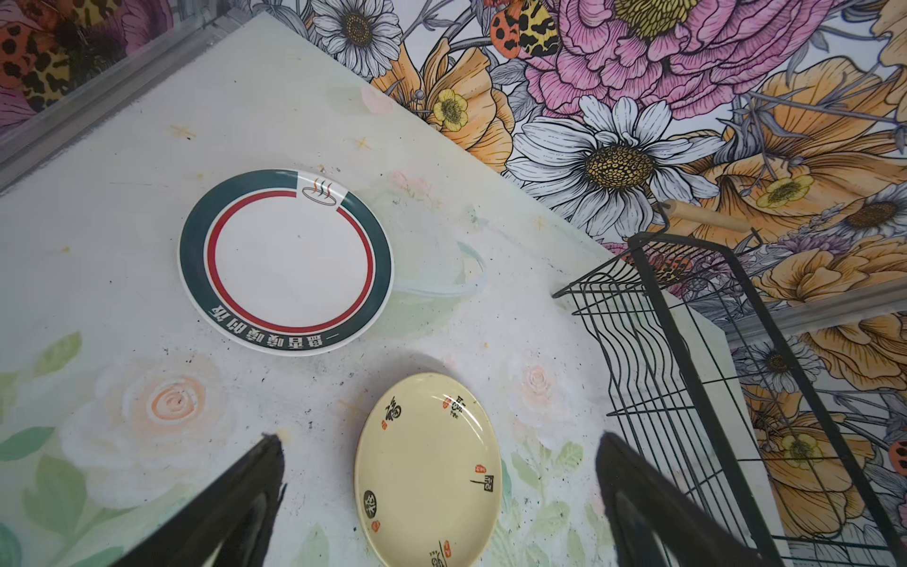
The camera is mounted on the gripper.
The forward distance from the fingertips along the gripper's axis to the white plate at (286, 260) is 8.4 inches.
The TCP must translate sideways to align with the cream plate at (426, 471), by 0.5 inches to the left.
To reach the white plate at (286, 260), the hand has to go left.
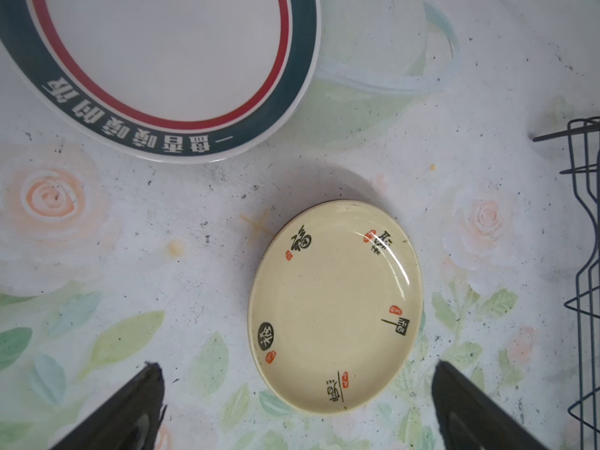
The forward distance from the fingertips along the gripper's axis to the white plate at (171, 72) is 5.3 inches.
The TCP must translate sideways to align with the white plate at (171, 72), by 3.1 inches to the left.
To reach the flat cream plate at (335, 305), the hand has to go right.
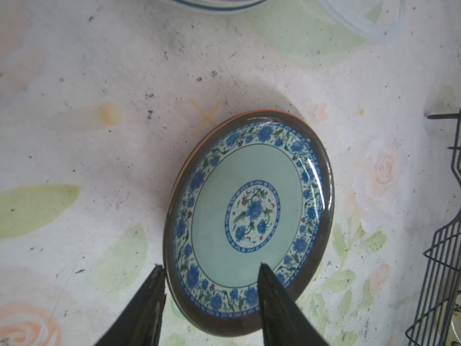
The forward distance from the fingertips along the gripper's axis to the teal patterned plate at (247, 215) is 2.5 inches.
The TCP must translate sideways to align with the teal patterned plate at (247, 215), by 1.2 inches to the right.
